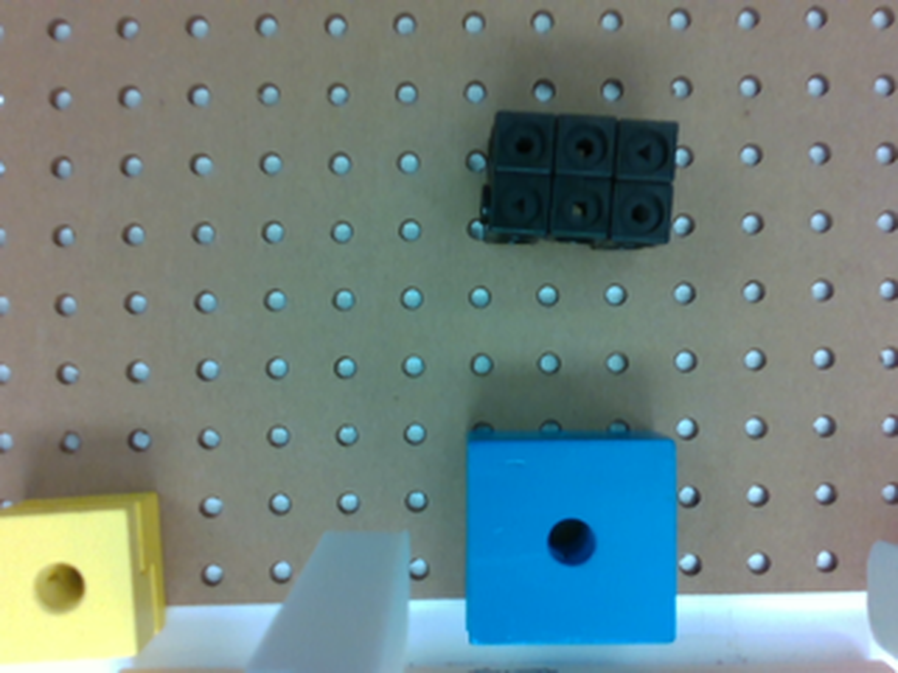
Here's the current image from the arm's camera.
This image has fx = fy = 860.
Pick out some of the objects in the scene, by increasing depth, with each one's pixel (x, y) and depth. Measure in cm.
black cube block: [646, 150], 28.2 cm
black cube block: [514, 203], 28.2 cm
black cube block: [641, 211], 28.4 cm
black cube block: [520, 141], 28.4 cm
black cube block: [585, 144], 28.4 cm
black cube block: [582, 206], 28.5 cm
yellow block: [79, 576], 30.9 cm
blue cube: [571, 539], 31.3 cm

